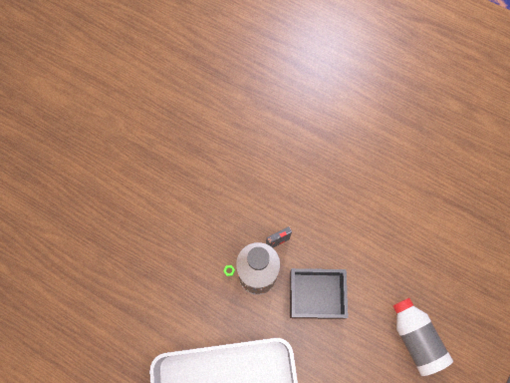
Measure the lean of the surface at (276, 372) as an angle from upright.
90 deg
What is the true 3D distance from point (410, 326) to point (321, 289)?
15.0 centimetres
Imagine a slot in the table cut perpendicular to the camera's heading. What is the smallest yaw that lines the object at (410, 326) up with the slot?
65 deg
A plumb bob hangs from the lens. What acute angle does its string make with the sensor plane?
73 deg
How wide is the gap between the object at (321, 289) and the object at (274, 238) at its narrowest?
4.9 centimetres
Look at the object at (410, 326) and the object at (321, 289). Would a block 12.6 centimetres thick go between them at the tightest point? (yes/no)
no
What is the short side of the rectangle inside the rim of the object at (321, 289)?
6.5 centimetres
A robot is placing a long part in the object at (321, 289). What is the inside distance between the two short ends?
7.8 centimetres
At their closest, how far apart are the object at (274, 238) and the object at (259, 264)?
1.5 centimetres
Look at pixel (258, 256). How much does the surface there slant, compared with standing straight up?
90 deg
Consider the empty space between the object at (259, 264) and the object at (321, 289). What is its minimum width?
2.2 centimetres
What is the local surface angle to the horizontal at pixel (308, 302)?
0 deg
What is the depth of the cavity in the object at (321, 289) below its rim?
3.7 centimetres
